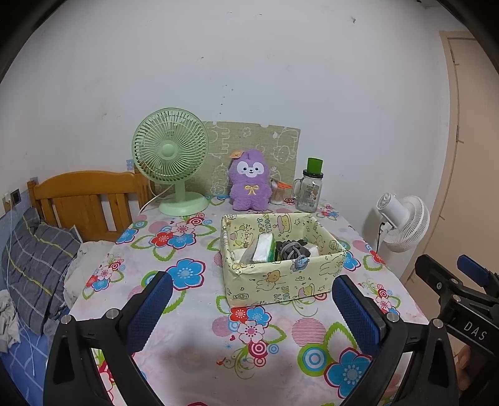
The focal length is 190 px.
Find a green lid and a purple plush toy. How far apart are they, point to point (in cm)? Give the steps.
Green lid: pixel (314, 165), depth ≈ 59.9 cm
Purple plush toy: pixel (248, 171), depth ≈ 62.8 cm
Offset across the image ≈ 22.0 cm
Depth offset = 62.8 - 59.9 = 2.9 cm
Straight-line distance = sqrt(offset across the image^2 + depth offset^2) = sqrt(22.0^2 + 2.9^2) = 22.2 cm
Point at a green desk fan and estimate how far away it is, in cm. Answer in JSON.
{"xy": [170, 140], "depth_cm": 43.0}
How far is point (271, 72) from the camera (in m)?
0.55
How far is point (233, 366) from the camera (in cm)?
20.2
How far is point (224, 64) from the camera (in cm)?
52.3
